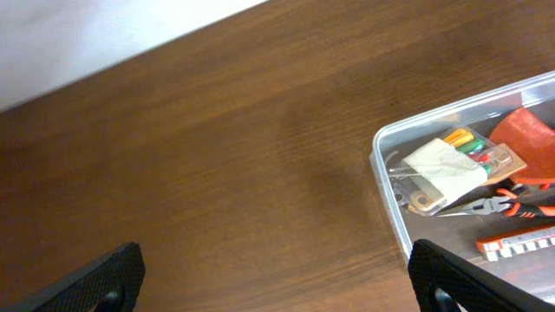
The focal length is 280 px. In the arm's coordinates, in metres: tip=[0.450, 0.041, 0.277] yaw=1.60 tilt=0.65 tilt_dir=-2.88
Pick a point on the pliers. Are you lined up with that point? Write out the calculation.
Pliers: pixel (504, 204)
Going straight down, the gripper lands at: (314, 219)
Offset right in the image ≈ 0.221 m
Offset up in the image ≈ 0.021 m
Image right, in the arm's axes = (cos(yaw), sin(yaw)) = (cos(1.60), sin(1.60)) = (-0.029, 1.000)
Image up, in the arm's axes = (-sin(yaw), cos(yaw)) = (-1.000, -0.029)
Move = offset right × image right + offset up × image up = 0.221 × (-0.029, 1.000) + 0.021 × (-1.000, -0.029) = (-0.027, 0.220) m
New position = tip + move = (0.450, 0.041) + (-0.027, 0.220) = (0.423, 0.261) m
Length of the move = √((-0.027)² + 0.220²) = 0.222 m
Lined up (within 0.02 m)? 0.222 ≥ 0.02, so no
